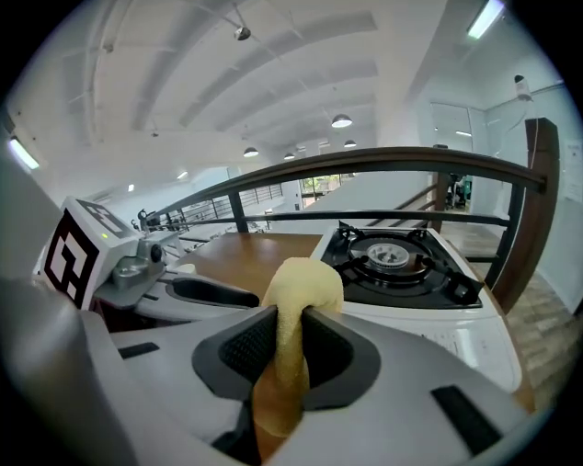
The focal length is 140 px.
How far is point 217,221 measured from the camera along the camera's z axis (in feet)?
2.97

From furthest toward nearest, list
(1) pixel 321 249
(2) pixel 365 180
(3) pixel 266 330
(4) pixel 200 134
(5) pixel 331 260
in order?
1. (4) pixel 200 134
2. (2) pixel 365 180
3. (1) pixel 321 249
4. (5) pixel 331 260
5. (3) pixel 266 330

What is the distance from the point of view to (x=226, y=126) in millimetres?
3861

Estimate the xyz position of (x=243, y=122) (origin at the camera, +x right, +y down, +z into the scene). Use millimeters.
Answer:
(-1666, -3865, 3942)

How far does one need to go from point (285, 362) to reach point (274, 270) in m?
0.26

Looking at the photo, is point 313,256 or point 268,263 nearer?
point 313,256

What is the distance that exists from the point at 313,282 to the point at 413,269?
0.16m

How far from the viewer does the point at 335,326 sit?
71mm

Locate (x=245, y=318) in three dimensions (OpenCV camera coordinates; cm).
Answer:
(-2.9, 5.5, 7.8)

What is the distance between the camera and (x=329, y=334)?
0.07 m

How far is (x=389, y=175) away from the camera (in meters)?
1.67

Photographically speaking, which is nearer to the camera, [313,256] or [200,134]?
[313,256]

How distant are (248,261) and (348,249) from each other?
0.988 feet

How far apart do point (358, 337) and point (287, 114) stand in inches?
225.61

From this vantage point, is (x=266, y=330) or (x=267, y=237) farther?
(x=267, y=237)

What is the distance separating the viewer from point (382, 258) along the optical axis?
7.38 inches

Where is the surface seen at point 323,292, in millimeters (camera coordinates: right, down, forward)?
(27, 50, 109)

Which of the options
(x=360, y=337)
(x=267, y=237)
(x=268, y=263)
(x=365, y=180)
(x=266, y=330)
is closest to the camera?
(x=360, y=337)

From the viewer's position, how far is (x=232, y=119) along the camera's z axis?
11.720ft

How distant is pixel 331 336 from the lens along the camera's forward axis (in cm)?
6.8

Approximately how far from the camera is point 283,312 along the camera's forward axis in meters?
0.10

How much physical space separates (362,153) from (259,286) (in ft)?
1.66

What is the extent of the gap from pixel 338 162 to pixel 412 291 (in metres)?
0.45
